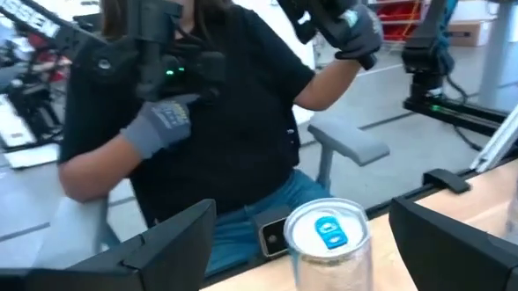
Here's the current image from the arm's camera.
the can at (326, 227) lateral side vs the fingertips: right
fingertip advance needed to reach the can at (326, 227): 52 mm
